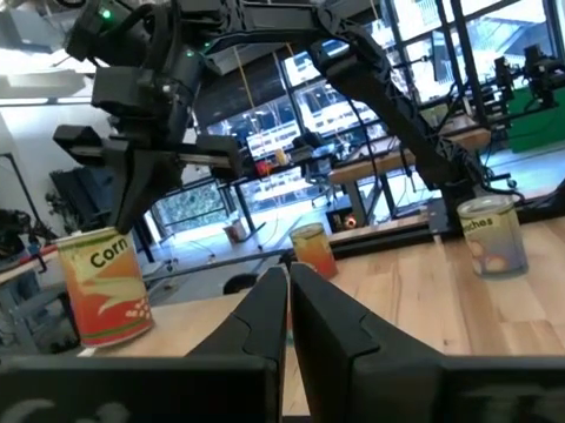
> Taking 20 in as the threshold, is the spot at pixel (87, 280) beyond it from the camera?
no
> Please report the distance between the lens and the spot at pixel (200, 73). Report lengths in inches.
Maybe 15.8 in.
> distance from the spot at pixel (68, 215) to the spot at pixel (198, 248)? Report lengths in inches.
~59.6 in
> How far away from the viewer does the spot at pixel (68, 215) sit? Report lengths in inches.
About 153.6 in.
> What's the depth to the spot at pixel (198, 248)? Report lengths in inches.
Looks like 183.1 in.
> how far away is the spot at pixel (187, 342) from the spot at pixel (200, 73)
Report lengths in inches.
About 10.8 in.
